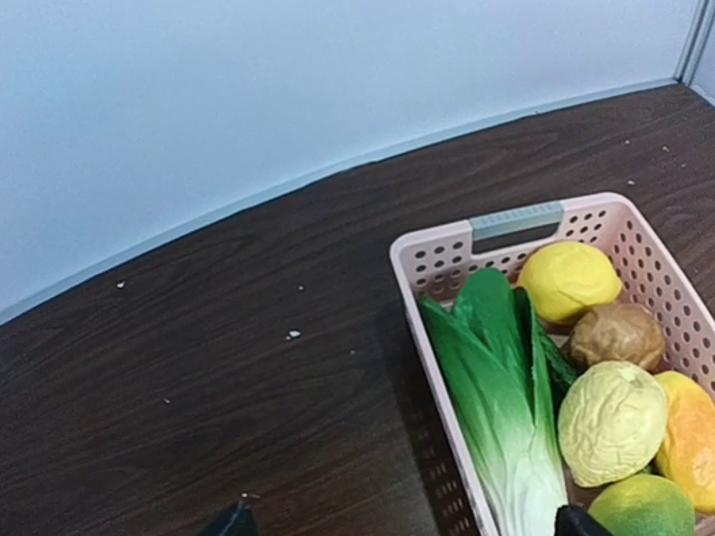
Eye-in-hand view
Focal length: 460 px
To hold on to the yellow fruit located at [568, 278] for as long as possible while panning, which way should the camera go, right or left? Right
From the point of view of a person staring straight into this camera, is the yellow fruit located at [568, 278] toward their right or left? Left
